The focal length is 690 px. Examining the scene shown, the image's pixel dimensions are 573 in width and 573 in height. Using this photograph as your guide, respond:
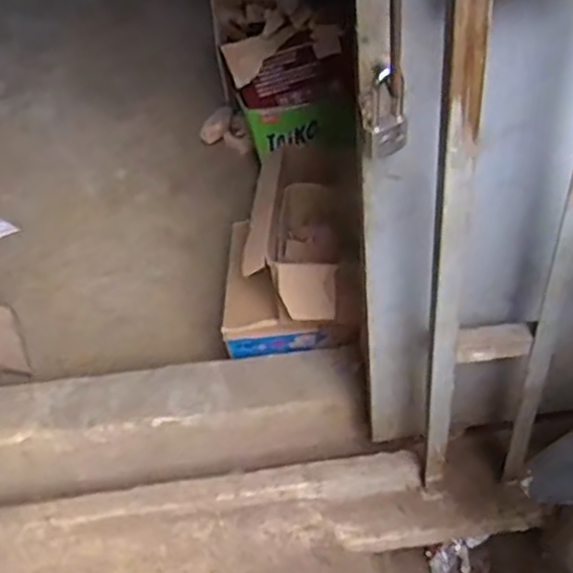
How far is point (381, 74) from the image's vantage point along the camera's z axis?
798 millimetres

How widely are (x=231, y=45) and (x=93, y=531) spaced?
1.22 meters

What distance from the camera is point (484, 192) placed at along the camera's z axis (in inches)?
38.23

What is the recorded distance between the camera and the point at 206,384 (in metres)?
1.55

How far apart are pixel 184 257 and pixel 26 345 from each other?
499 mm

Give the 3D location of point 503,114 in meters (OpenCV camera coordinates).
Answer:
(0.284, -0.223, 0.872)

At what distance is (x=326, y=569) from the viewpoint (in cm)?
138.6

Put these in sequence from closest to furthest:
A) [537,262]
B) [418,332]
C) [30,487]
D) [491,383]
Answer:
[537,262] < [418,332] < [491,383] < [30,487]

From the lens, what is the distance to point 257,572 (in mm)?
1372

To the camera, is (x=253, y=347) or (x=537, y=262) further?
(x=253, y=347)

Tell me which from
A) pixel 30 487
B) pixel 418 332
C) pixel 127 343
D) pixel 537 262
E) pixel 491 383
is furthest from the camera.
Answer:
pixel 127 343

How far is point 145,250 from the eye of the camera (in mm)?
2170

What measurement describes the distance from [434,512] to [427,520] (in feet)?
0.07

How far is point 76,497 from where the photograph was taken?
4.771ft

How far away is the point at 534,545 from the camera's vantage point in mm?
1479

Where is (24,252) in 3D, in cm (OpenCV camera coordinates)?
(-77.8, -9.7, 225.1)

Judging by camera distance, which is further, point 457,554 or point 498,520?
point 457,554

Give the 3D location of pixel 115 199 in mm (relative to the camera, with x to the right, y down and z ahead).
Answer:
(-523, -268, 2303)

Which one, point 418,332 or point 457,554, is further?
point 457,554

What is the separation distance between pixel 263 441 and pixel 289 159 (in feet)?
2.93

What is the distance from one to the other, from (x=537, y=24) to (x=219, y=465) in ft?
3.52

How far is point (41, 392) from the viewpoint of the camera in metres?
1.51

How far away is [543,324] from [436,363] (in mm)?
188
